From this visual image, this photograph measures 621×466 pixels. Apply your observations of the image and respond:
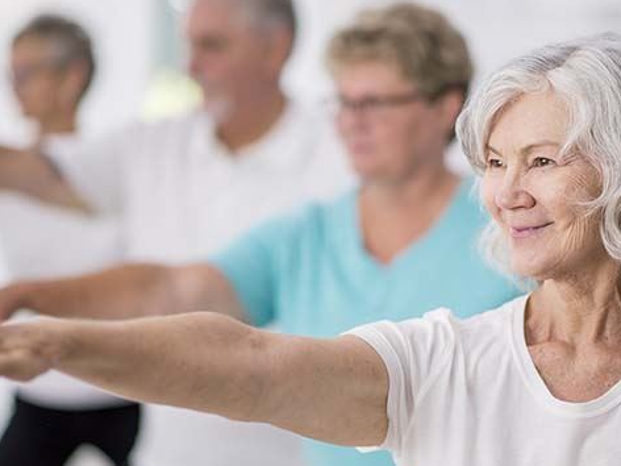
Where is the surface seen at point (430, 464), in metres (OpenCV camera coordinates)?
(0.12, 0.24, 2.25)

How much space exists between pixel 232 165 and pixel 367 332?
1.96 metres

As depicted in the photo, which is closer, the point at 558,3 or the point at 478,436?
the point at 478,436

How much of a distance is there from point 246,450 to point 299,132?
25.2 inches

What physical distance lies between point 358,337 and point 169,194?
1.98m

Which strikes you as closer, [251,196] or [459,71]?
[459,71]

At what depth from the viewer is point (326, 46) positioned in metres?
3.47

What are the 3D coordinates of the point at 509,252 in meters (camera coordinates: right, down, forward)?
(0.21, 0.02, 2.36)

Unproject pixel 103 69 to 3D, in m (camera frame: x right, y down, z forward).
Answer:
(-0.70, -0.55, 7.44)

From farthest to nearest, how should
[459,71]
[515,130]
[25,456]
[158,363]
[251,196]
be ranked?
1. [25,456]
2. [251,196]
3. [459,71]
4. [515,130]
5. [158,363]

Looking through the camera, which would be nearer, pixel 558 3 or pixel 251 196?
pixel 251 196

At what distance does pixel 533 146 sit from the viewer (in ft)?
7.21

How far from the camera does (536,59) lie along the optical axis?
2217mm

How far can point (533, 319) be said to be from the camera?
2377 millimetres

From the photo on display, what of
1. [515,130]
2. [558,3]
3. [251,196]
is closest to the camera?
[515,130]

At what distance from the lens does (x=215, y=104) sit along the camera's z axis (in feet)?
14.2

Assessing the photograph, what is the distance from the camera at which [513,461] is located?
221 cm

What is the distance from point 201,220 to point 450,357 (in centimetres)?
189

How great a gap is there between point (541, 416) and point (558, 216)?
202mm

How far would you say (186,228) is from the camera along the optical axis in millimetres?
4122

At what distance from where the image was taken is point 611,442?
219 centimetres

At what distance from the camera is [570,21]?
7084 millimetres

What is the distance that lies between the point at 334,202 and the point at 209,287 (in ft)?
1.12
